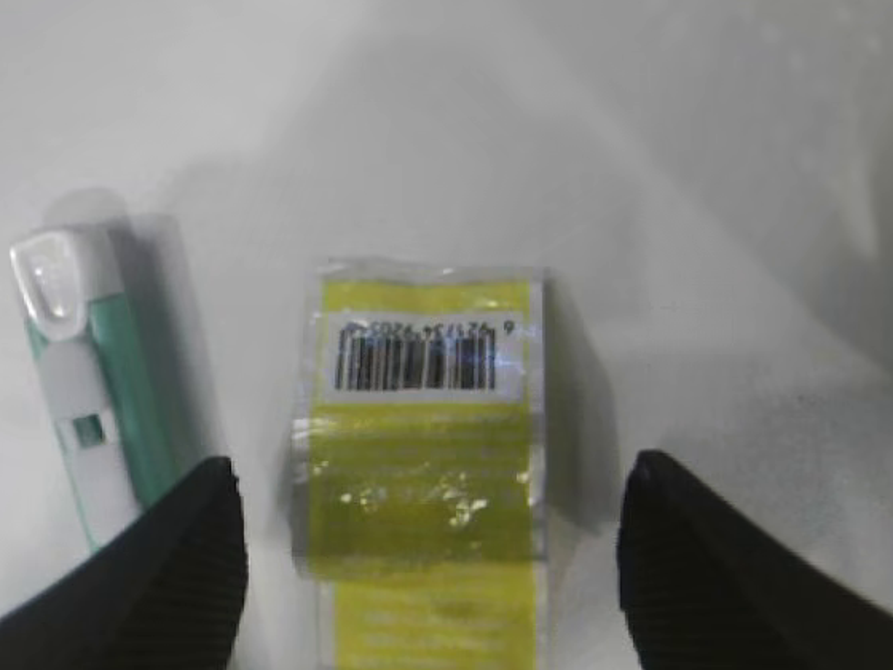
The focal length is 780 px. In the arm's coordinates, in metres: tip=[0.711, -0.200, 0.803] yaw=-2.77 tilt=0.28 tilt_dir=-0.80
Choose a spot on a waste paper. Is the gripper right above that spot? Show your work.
Waste paper: at (424, 503)
Spot straight below the gripper: (425, 477)
Offset right in the picture: about 0.000 m
Offset up in the picture: about -0.002 m
Picture right, in the arm's axes = (cos(yaw), sin(yaw)) = (cos(-2.77), sin(-2.77)) = (-0.932, -0.363)
Picture up, in the arm's axes = (-sin(yaw), cos(yaw)) = (0.363, -0.932)
Move = offset right * picture right + offset up * picture up = 0.000 * (-0.932, -0.363) + (-0.002) * (0.363, -0.932) = (-0.001, 0.002) m
New position = tip + move = (0.711, -0.200) + (-0.001, 0.002) = (0.710, -0.198) m
Length of the move = sqrt((-0.001)^2 + 0.002^2) = 0.002 m
Lined up (within 0.02 m)? 0.002 < 0.02, so yes
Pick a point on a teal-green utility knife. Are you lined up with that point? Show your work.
Teal-green utility knife: at (110, 423)
Spot straight below the gripper: (425, 477)
Offset right in the picture: about -0.048 m
Offset up in the picture: about 0.008 m
Picture right, in the arm's axes = (cos(yaw), sin(yaw)) = (cos(-2.77), sin(-2.77)) = (-0.932, -0.363)
Picture up, in the arm's axes = (-sin(yaw), cos(yaw)) = (0.363, -0.932)
Move = offset right * picture right + offset up * picture up = -0.048 * (-0.932, -0.363) + 0.008 * (0.363, -0.932) = (0.048, 0.010) m
New position = tip + move = (0.711, -0.200) + (0.048, 0.010) = (0.759, -0.190) m
Length of the move = sqrt(0.048^2 + 0.010^2) = 0.049 m
Lined up (within 0.02 m)? 0.049 >= 0.02, so no
